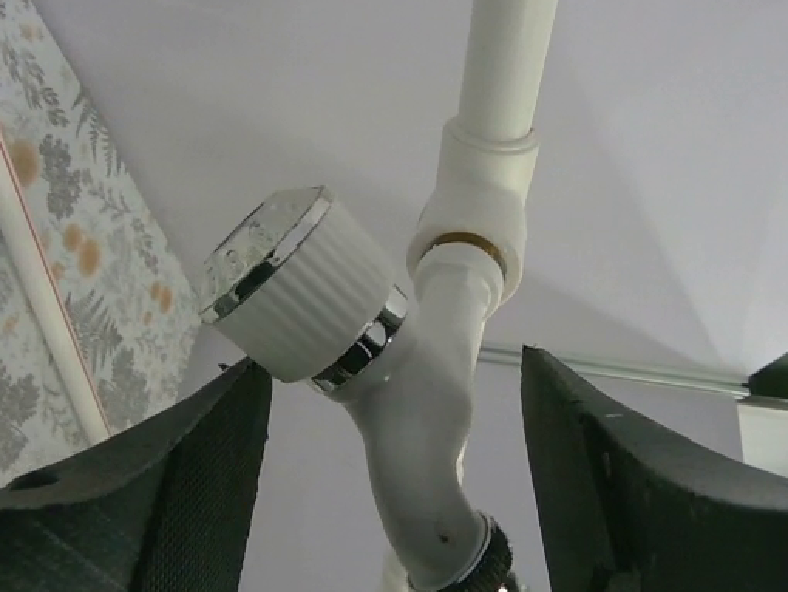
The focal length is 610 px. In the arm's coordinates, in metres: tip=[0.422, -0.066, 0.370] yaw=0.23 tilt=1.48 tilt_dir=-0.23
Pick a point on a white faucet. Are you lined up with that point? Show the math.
White faucet: at (419, 404)
Where the gripper would land if it went straight down: (396, 361)
Gap right in the picture: about -0.010 m (as if seen from straight overhead; perspective puts the point's pixel right of the landing spot)
Gap up in the picture: about 0.002 m
Picture right, in the arm's axes = (cos(yaw), sin(yaw)) = (cos(0.23), sin(0.23)) = (0.974, 0.228)
Picture up, in the arm's axes = (-sin(yaw), cos(yaw)) = (-0.228, 0.974)
Move = gap right * picture right + gap up * picture up = -0.010 * (0.974, 0.228) + 0.002 * (-0.228, 0.974) = (-0.010, 0.000) m
Target = tip + move = (0.422, -0.066) + (-0.010, 0.000) = (0.412, -0.066) m
Distance to move = sqrt((-0.010)^2 + 0.000^2) = 0.010 m
Lined up (within 0.02 m)? 0.010 < 0.02, so yes
